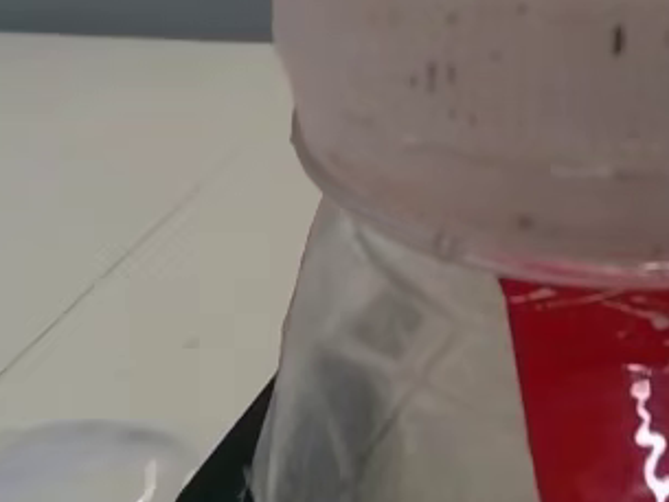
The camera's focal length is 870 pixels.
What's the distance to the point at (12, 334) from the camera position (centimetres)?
35.6cm
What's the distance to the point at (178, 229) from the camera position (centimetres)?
41.6cm
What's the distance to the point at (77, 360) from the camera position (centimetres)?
33.6cm
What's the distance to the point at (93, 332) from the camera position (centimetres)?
35.1cm
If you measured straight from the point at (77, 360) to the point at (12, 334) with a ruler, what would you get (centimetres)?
3.7cm
